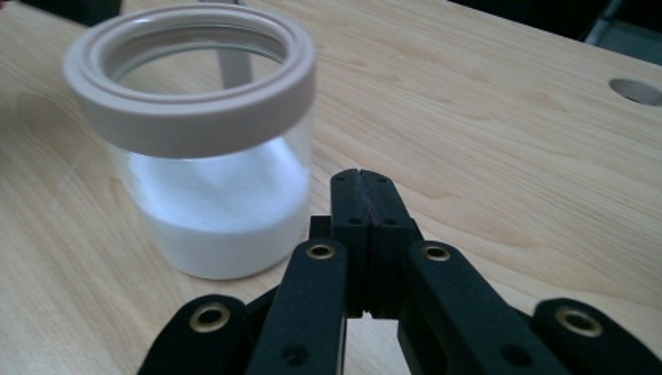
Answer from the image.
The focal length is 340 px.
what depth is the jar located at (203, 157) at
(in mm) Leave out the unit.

98

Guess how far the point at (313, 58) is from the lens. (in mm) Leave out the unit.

113

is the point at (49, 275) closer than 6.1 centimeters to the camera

No.

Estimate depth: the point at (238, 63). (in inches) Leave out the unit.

5.9

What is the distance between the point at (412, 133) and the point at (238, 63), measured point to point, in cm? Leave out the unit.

13.7

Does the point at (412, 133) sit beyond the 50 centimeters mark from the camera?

No.

